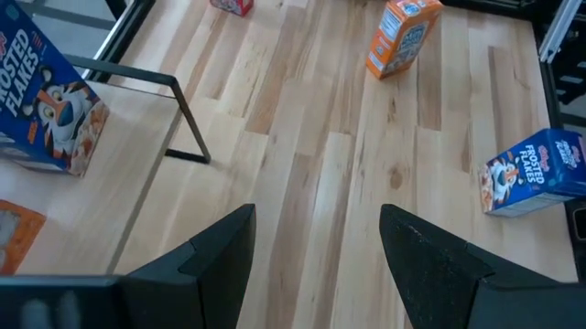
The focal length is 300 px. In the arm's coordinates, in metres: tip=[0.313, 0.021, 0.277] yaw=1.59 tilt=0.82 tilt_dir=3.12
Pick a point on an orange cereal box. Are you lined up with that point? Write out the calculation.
Orange cereal box: at (21, 220)
Going straight down, the gripper lands at: (295, 286)
Error right in the image ≈ -0.208 m
Error up in the image ≈ 0.031 m
Image right, in the arm's axes = (cos(yaw), sin(yaw)) = (cos(1.59), sin(1.59)) = (-0.019, 1.000)
Image up, in the arm's axes = (-sin(yaw), cos(yaw)) = (-1.000, -0.019)
Move = error right × image right + error up × image up = -0.208 × (-0.019, 1.000) + 0.031 × (-1.000, -0.019) = (-0.027, -0.209) m
Target = tip + move = (0.313, 0.021) + (-0.027, -0.209) = (0.286, -0.188) m
Distance to move = √((-0.027)² + (-0.209)²) = 0.211 m
Lined up (within 0.02 m)? 0.211 ≥ 0.02, so no
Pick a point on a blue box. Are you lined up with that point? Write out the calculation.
Blue box: at (534, 177)
Going straight down, the gripper lands at: (295, 286)
Error right in the image ≈ 0.276 m
Error up in the image ≈ 0.110 m
Image right, in the arm's axes = (cos(yaw), sin(yaw)) = (cos(1.59), sin(1.59)) = (-0.019, 1.000)
Image up, in the arm's axes = (-sin(yaw), cos(yaw)) = (-1.000, -0.019)
Move = error right × image right + error up × image up = 0.276 × (-0.019, 1.000) + 0.110 × (-1.000, -0.019) = (-0.115, 0.274) m
Target = tip + move = (0.313, 0.021) + (-0.115, 0.274) = (0.198, 0.295) m
Distance to move = √((-0.115)² + 0.274²) = 0.297 m
Lined up (within 0.02 m)? 0.297 ≥ 0.02, so no
